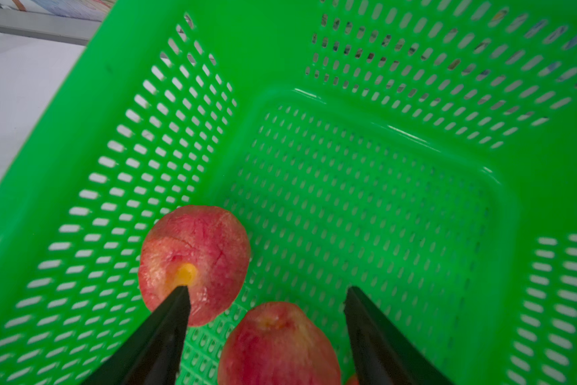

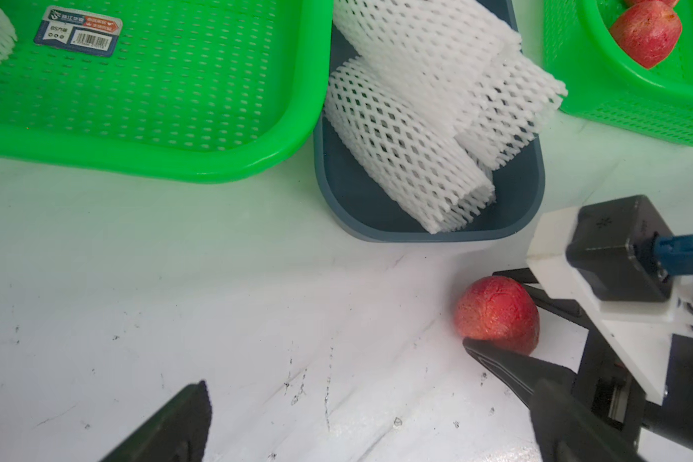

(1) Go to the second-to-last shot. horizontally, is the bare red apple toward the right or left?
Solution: Left
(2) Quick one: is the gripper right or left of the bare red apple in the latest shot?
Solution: Left
